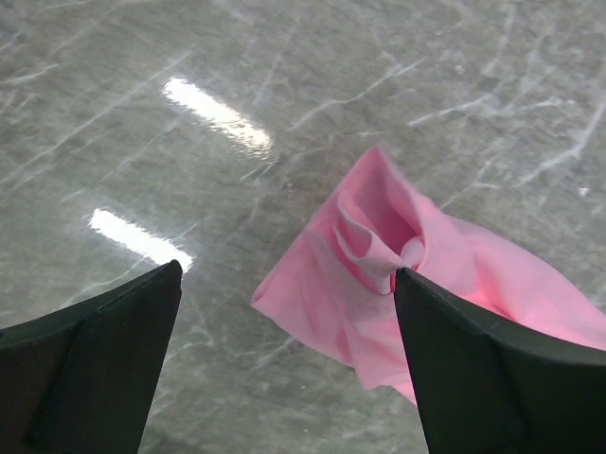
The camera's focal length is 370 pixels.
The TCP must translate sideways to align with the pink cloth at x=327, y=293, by 0.027 m to the right.
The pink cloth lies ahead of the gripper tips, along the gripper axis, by 0.079 m.
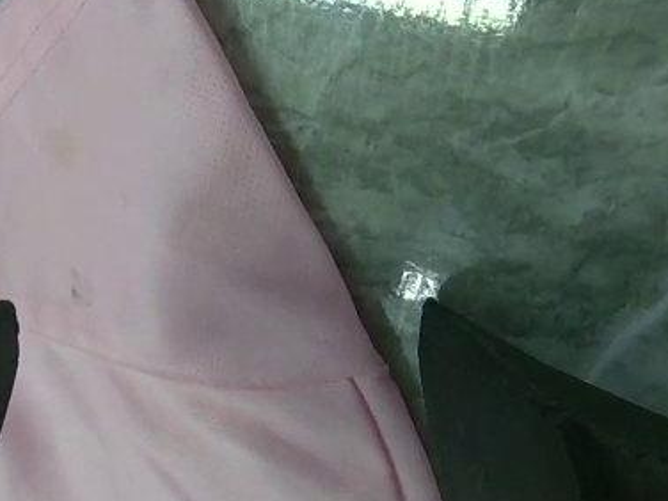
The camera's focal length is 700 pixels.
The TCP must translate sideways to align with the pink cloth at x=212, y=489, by 0.002 m to the left.
